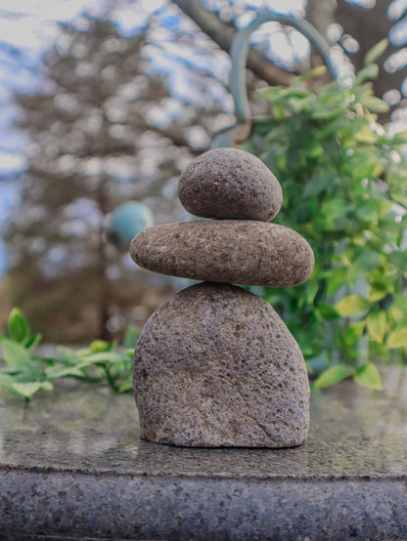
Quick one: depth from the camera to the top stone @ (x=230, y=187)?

It's 0.675 m away.

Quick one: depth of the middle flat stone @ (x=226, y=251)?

It's 0.659 m away.

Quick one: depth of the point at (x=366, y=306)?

It's 0.810 m away.

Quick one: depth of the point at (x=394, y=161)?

It's 0.889 m away.

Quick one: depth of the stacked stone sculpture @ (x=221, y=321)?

It's 0.678 m away.

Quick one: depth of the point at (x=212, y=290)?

It's 0.697 m away.

